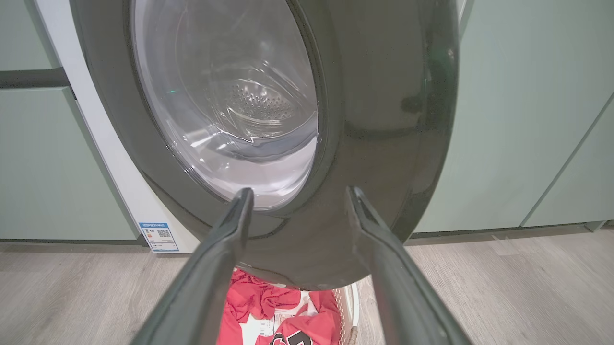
Distance to pixel column 112, row 250 exceeds distance to pixel column 505, row 52 by how much (centimeters)? Number only.

27.4

Distance to pixel column 439, row 227 exceeds distance to pixel column 118, row 147 by how much (centimeters)? Number only.

21.7

Distance to pixel column 494, row 27 exceeds distance to pixel column 370, row 224 by how much (centimeters)? Number only.

28.6

Measure how far pixel column 370, row 224 and pixel column 505, row 52 are from each other. In centimeters, please. Number only.

50.2

Guess how far pixel column 119, row 226 is from the lens. In centimeters, please. Number only.

55.8

What distance separates pixel column 112, row 250 from pixel column 439, row 227 (centimeters)? Number only.

93.8

I'd like to know the distance between pixel column 119, row 226 and pixel column 118, row 147. In centimeters, please. Number only.

24.2

